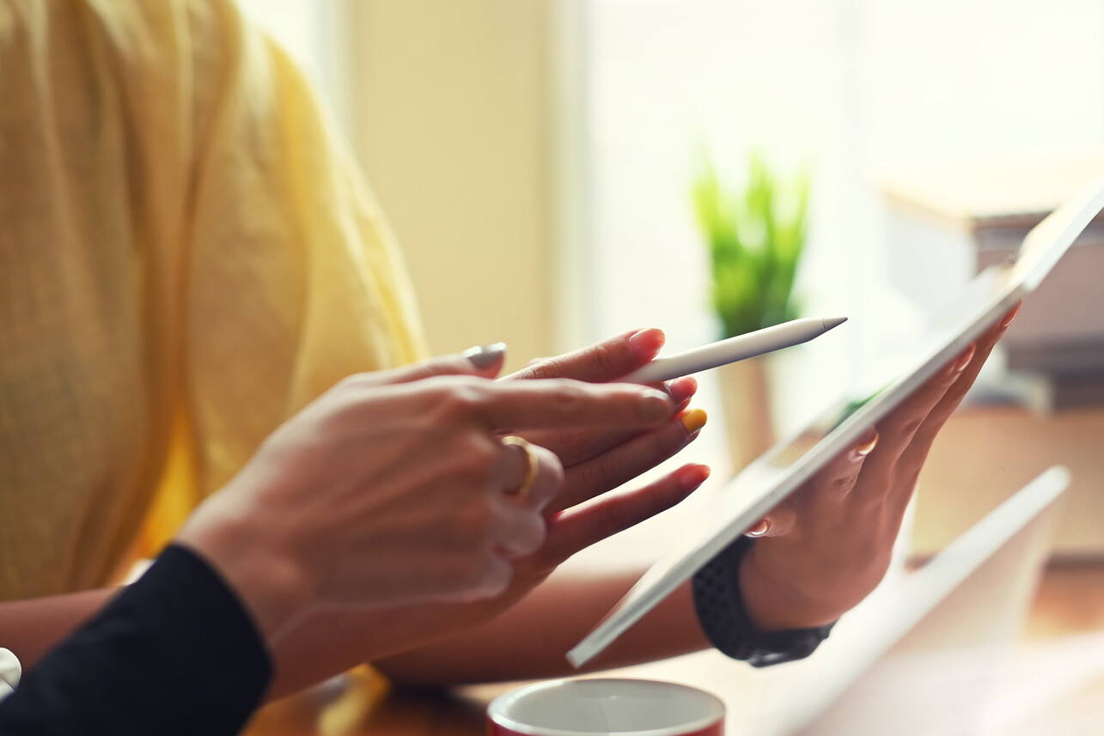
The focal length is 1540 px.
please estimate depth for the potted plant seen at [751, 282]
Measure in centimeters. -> The camera is 121.4 centimeters from the potted plant seen at [751, 282].
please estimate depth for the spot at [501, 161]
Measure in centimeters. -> The camera is 171.0 centimeters from the spot at [501, 161].
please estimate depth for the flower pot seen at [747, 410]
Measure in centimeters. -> The camera is 107.8 centimeters from the flower pot seen at [747, 410].
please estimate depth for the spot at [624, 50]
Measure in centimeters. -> The camera is 176.1 centimeters from the spot at [624, 50].
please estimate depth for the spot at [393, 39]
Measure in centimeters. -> The camera is 170.5 centimeters from the spot at [393, 39].
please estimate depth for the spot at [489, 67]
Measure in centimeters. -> The camera is 169.7 centimeters from the spot at [489, 67].
